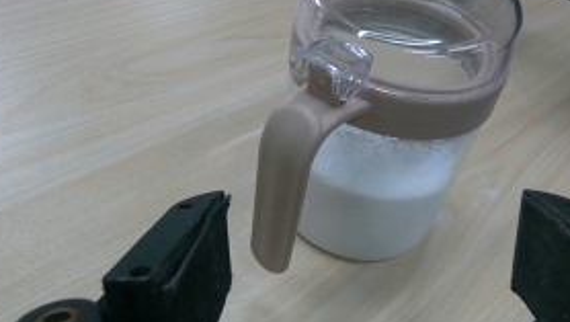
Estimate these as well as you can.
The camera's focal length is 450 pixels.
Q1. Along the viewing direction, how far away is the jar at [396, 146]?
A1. 14.9 centimetres

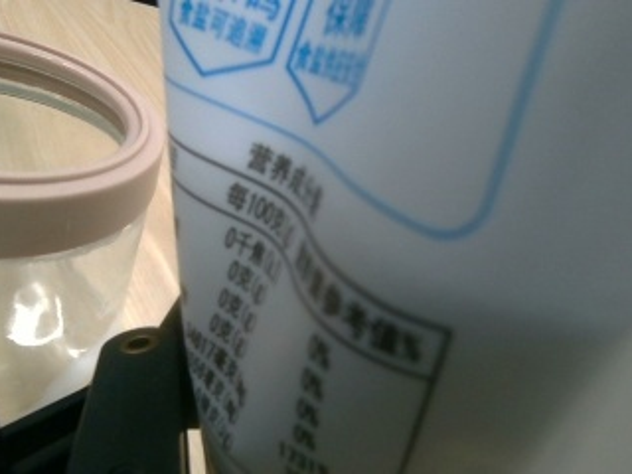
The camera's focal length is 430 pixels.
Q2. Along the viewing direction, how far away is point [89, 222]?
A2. 9.6 centimetres

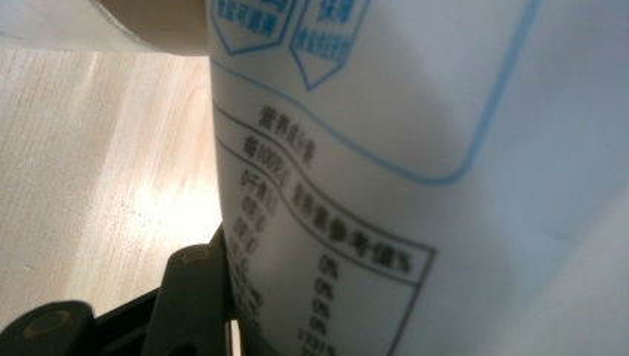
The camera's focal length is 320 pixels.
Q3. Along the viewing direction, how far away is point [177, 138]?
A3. 21.3 centimetres

